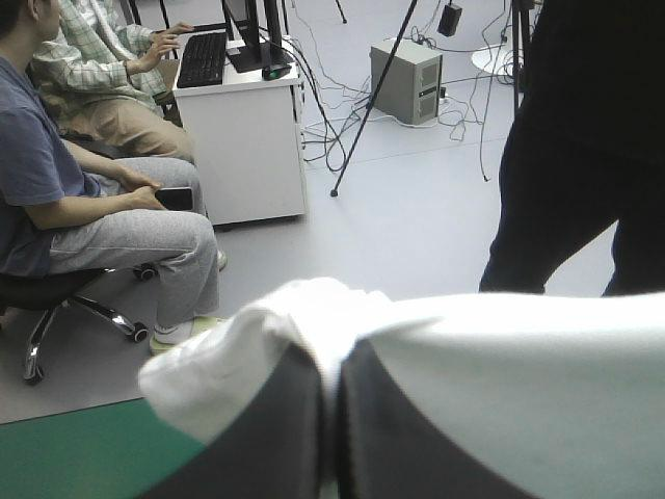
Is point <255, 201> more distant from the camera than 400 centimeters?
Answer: no
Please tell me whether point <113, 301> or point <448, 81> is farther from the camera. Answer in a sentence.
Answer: Of the two, point <113, 301> and point <448, 81>, the farther is point <448, 81>.
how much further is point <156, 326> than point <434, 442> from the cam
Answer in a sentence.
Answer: Point <156, 326> is farther from the camera than point <434, 442> by 154 centimeters.
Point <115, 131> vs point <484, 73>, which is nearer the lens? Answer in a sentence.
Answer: Of point <484, 73> and point <115, 131>, the one nearer the lens is point <115, 131>.
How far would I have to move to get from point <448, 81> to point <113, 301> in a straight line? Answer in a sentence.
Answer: Taking depth into account, point <448, 81> and point <113, 301> are 212 centimeters apart.
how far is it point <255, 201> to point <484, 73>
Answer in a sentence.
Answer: The segment joining point <255, 201> and point <484, 73> has a length of 174 centimeters.
